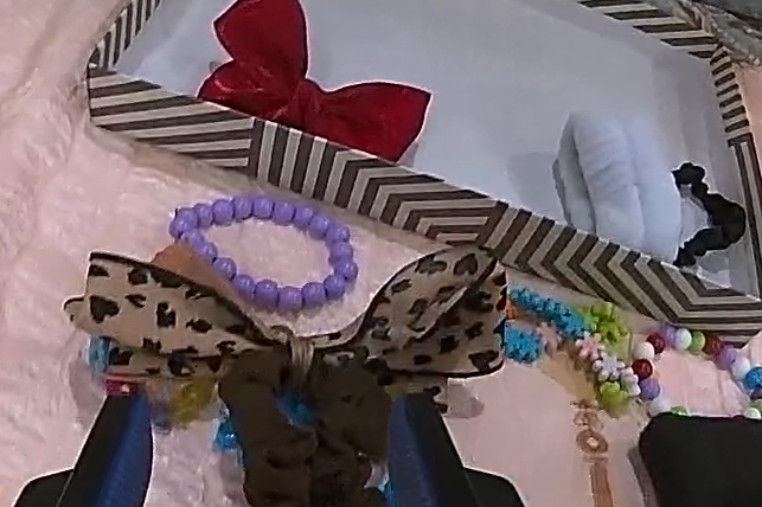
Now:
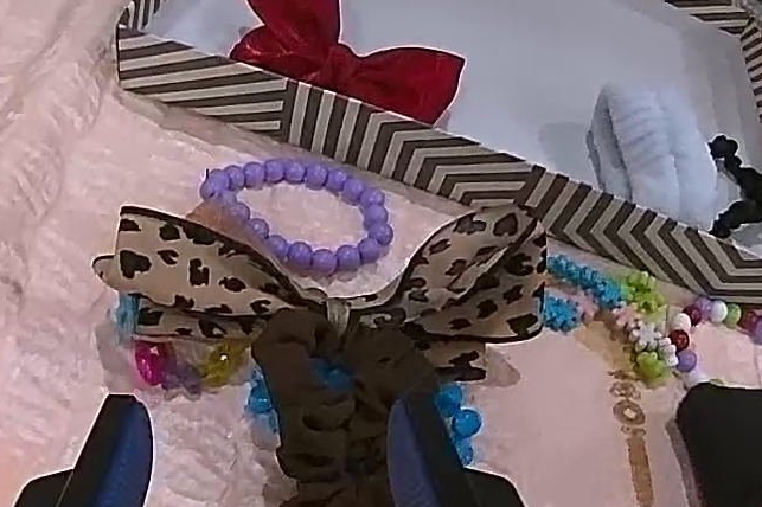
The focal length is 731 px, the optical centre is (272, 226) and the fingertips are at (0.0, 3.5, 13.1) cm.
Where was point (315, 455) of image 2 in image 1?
[278, 492]
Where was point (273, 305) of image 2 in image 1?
[238, 345]
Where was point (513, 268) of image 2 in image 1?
[474, 306]
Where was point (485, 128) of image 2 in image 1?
[453, 158]
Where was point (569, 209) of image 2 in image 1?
[533, 242]
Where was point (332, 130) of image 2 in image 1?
[299, 167]
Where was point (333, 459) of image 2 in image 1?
[296, 495]
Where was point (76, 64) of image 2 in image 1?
[48, 101]
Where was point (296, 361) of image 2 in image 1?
[261, 400]
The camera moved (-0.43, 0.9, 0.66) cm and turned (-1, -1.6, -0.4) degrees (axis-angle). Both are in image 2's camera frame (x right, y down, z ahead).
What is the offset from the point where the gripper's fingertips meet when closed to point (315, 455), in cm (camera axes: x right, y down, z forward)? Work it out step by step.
Same point in image 1: (278, 492)
Lens distortion: too large to triangulate
Estimated depth ≈ 18.9 cm
Right of the camera ≈ 1.2 cm
Down from the camera ≈ 6.1 cm
From the fingertips = (right, down, depth) - fingertips = (1.2, 6.1, 18.9) - (0.0, 3.5, 13.1) = (1.2, 2.6, 5.8) cm
Is that point where the fingertips would close? no
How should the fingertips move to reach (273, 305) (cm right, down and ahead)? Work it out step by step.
Same point in image 1: (238, 345)
Lens distortion: small
Without the rotation = (238, 345) rotated by (1, 1.6, 0.4) degrees = (258, 332)
Shift in y = 332 - 305 = 27 px
Pixels from centre = 332 - 226 = 106 px
Depth = (focal length × move down - pixels from centre × move ahead) / shift = (731 × 0.9 - 106 × 0.66) / 27 = (657.9 - 69.96) / 27 = 587.94 / 27 = 21.8 cm
Right of the camera = (x - centre x) × depth / focal length = (273 - 272) × 21.8 / 731 = 0.0 cm
Down from the camera = (y - centre y) × depth / focal length = (305 - 226) × 21.8 / 731 = 2.4 cm
From the fingertips = (right, down, depth) - fingertips = (0.0, 2.4, 21.8) - (0.0, 3.5, 13.1) = (0.0, -1.1, 8.7) cm
Is that point where the fingertips would close? no
